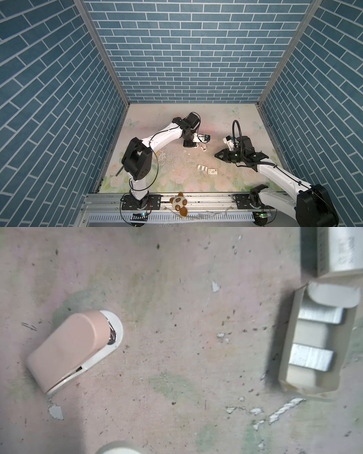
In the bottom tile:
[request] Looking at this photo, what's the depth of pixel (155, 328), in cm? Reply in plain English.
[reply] Roughly 19.0 centimeters from the viewpoint.
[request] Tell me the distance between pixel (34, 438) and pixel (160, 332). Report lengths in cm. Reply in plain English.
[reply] Somewhere around 11.8 centimeters.
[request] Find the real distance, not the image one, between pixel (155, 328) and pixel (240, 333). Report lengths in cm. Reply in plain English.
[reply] Looks like 5.6 centimeters.
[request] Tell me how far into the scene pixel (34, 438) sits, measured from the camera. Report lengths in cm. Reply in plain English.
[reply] Depth: 18.2 centimeters.
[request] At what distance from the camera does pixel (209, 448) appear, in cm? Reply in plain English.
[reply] Somewhere near 19.4 centimeters.
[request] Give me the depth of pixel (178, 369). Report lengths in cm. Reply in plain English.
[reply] Close to 19.1 centimeters.
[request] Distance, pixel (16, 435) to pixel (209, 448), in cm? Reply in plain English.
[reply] 14.2 centimeters
